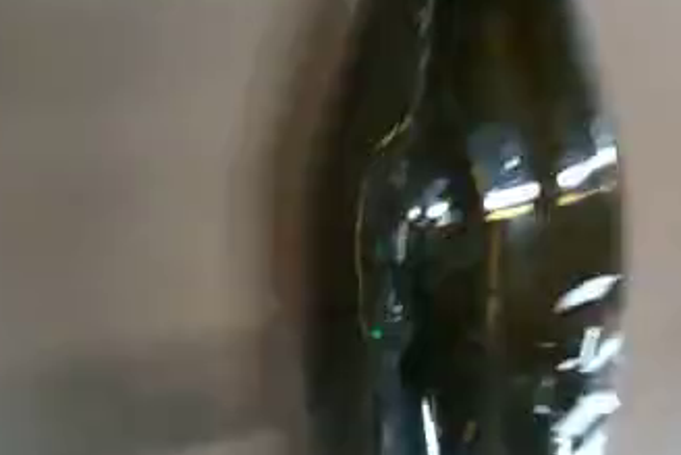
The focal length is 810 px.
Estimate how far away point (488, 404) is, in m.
0.186
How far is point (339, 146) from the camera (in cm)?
18.5
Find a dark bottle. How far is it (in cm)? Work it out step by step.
Location: (468, 279)
Edges: (314, 195), (621, 209)
Apparent span = √((621 − 314)² + (209 − 195)²) = 307 px
Actual span ≈ 7.3 cm
Depth = focal length × actual span ÷ apparent span = 810 × 7.3 ÷ 307 = 19.3 cm
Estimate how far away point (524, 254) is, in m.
0.178
